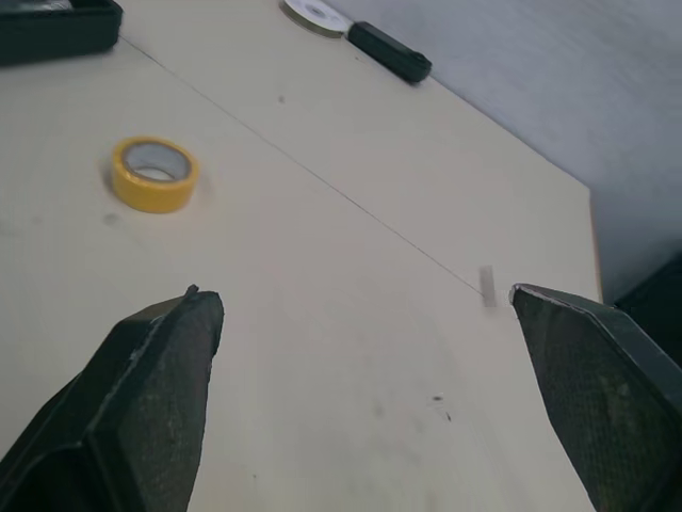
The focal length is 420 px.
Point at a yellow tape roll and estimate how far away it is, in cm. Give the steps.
Location: (139, 155)
Endpoints: (113, 174), (197, 174)
Apparent size = 197 - 113 = 84 px
True size ≈ 4.4 cm
Distance = focal length · true size / apparent size = 420 · 4.4 / 84 = 22.0 cm
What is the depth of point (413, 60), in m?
0.556
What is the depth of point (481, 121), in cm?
60.1
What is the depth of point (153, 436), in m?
0.061
